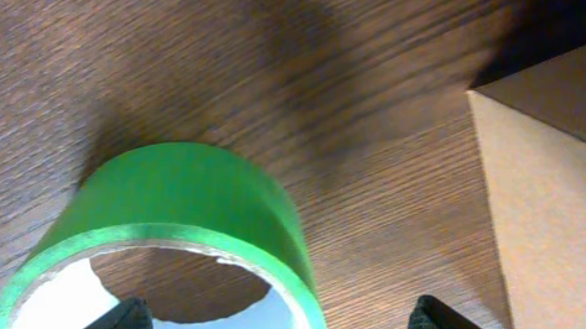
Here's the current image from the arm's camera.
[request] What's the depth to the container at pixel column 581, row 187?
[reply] 9.1 centimeters from the camera.
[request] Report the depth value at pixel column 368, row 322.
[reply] It's roughly 17.9 centimeters from the lens.
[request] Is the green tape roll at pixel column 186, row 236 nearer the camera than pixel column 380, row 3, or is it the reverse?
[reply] It's the green tape roll at pixel column 186, row 236.
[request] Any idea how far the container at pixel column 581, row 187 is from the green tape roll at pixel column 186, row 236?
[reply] Best guess: 9.1 centimeters.
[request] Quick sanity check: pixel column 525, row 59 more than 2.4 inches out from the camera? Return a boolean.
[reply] True
